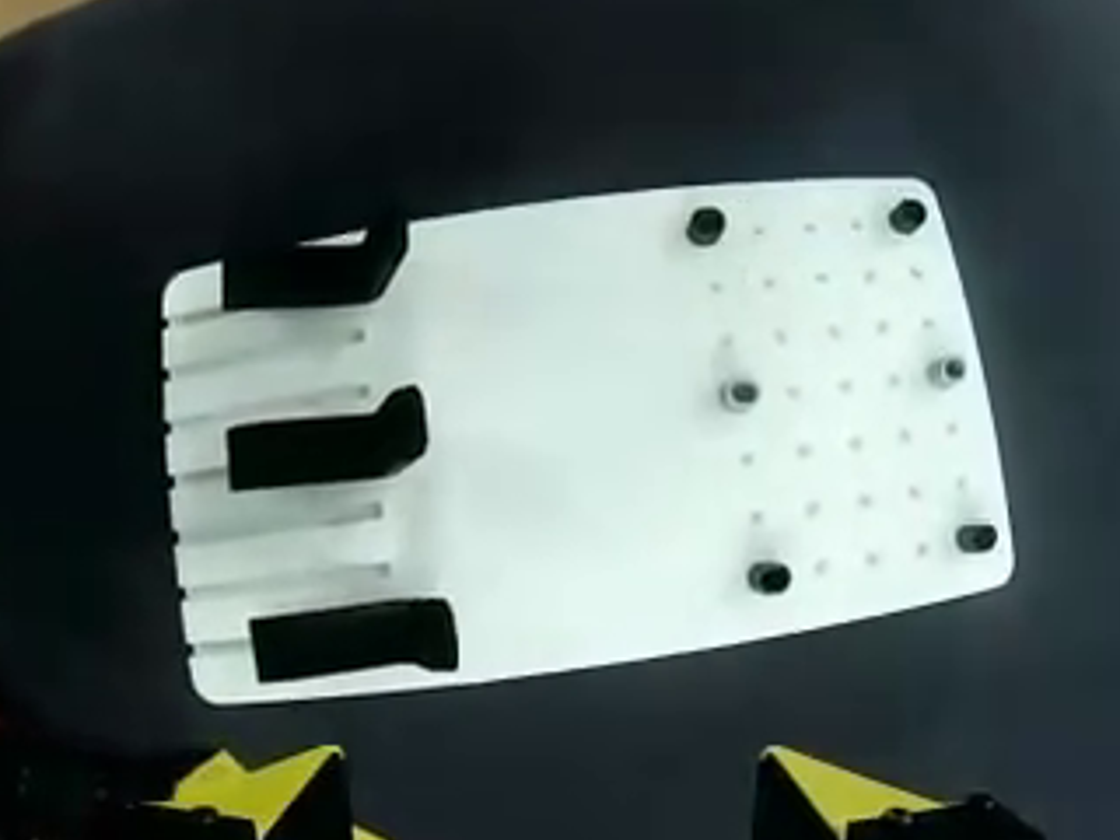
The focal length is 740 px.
Check whether the width of the white board @ (593, 505) is under 10 centimetres.
no
